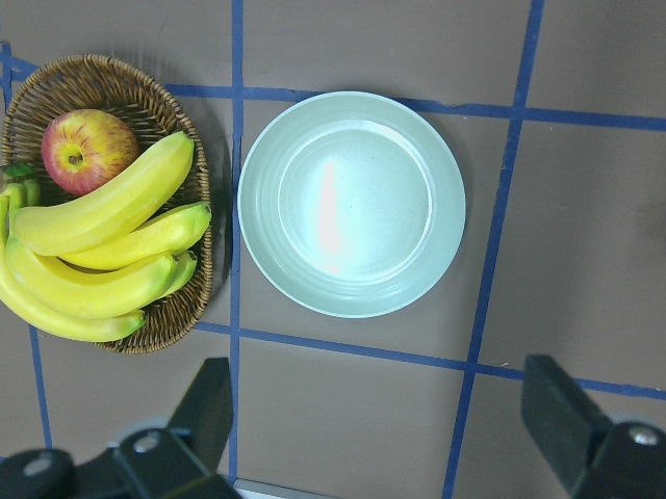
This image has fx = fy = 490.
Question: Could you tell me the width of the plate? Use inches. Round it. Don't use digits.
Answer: eight inches

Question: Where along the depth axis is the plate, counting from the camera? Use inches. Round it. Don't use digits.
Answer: seventeen inches

